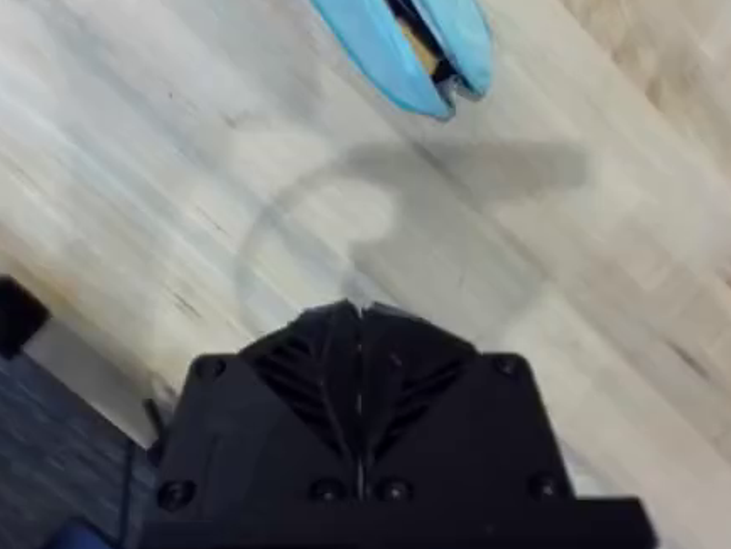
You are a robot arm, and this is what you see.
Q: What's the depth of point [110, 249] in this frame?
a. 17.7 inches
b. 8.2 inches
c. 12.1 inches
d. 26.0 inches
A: a
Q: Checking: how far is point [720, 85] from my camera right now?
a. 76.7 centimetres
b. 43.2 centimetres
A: b
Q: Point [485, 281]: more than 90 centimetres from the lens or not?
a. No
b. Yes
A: a
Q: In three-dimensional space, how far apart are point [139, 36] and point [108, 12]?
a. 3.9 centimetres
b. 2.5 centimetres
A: b
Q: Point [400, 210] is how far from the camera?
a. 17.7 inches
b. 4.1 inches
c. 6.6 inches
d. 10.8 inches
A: a
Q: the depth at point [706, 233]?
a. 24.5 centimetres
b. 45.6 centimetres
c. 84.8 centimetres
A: b
